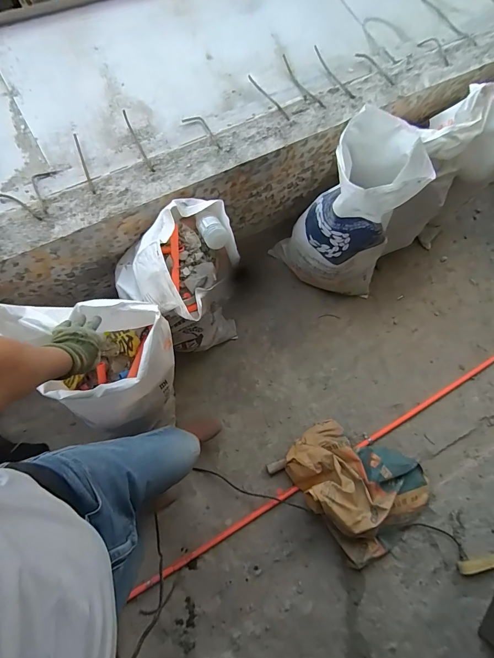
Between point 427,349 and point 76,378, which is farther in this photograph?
point 427,349

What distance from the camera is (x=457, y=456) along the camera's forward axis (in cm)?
133.6

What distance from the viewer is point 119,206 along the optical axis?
2.864ft

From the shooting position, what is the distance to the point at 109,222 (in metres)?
0.879

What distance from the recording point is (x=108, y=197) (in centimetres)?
87.4

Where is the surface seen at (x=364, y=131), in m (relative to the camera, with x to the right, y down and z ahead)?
(0.343, -0.577, 0.974)

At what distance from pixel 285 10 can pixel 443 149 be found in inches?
27.80

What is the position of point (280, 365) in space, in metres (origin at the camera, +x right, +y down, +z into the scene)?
(0.137, 0.151, 1.370)

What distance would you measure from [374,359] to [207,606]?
1095 millimetres

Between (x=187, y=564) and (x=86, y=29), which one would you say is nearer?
(x=86, y=29)

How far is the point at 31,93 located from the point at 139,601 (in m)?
1.617

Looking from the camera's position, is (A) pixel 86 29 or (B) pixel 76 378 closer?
(B) pixel 76 378

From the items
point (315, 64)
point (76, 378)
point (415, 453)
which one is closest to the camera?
point (76, 378)

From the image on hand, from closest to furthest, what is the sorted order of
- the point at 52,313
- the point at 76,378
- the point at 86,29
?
the point at 52,313 → the point at 76,378 → the point at 86,29

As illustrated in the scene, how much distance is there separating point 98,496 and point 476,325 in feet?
5.178

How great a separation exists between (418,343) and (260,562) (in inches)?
42.00

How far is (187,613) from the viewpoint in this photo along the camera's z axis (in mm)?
1124

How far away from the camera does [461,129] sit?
0.940 metres

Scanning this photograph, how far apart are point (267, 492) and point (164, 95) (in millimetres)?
1358

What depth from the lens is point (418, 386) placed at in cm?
139.2

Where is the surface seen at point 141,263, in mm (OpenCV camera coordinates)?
(-271, -170, 862)

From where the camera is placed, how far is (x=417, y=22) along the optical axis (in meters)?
1.190

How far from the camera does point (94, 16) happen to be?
0.989m
